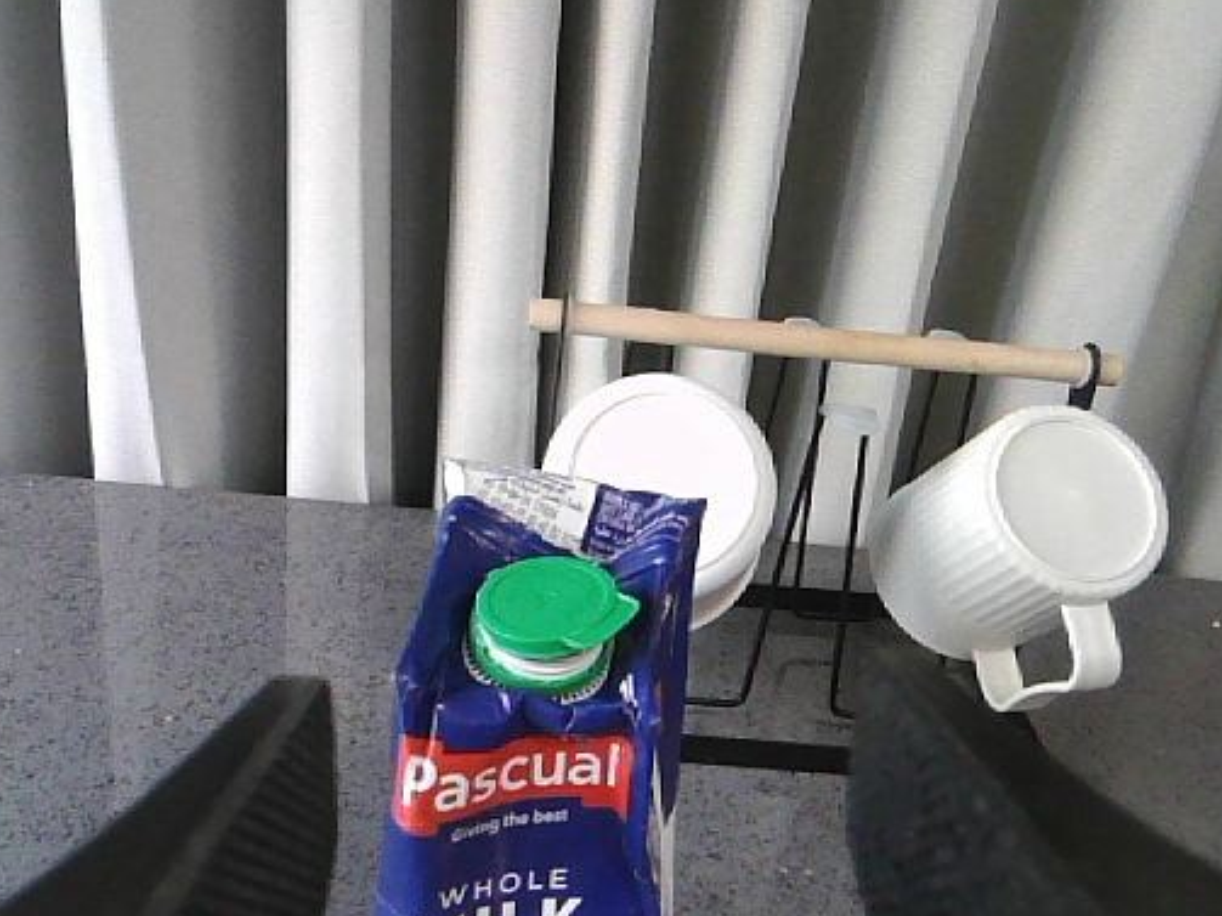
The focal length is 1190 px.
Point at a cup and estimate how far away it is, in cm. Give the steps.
Pixel: (1014, 543)
Opposite edges: (959, 450), (1116, 678)
Size in pixels = √((1116 − 959)² + (678 − 450)²) = 277 px
Physical size ≈ 9.7 cm
Depth = focal length × physical size / size in pixels = 1190 × 9.7 / 277 = 41.7 cm
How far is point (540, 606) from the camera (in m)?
0.249
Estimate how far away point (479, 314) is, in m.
0.637
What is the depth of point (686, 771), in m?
0.497
